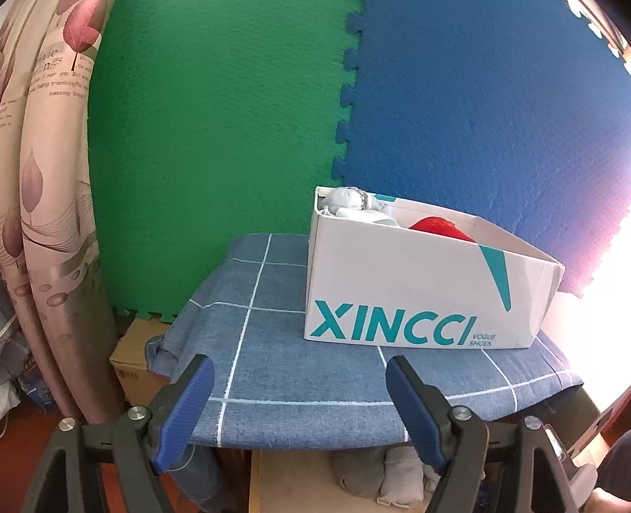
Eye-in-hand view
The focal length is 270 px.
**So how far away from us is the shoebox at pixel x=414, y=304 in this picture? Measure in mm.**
221

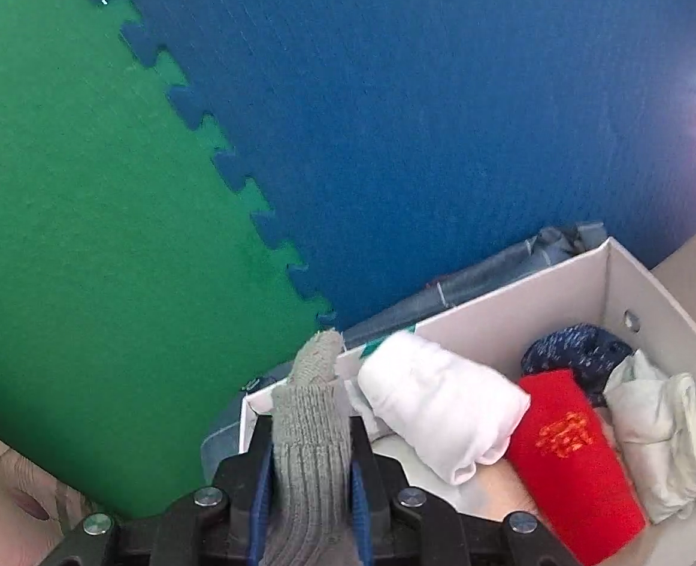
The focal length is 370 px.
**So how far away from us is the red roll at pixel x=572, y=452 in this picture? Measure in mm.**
150

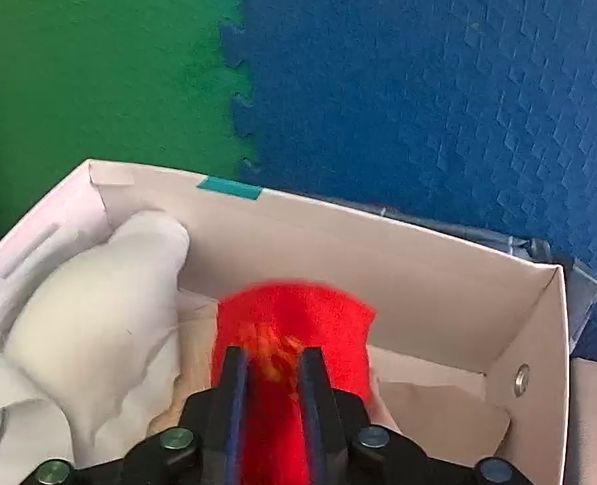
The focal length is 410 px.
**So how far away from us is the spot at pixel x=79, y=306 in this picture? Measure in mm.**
183

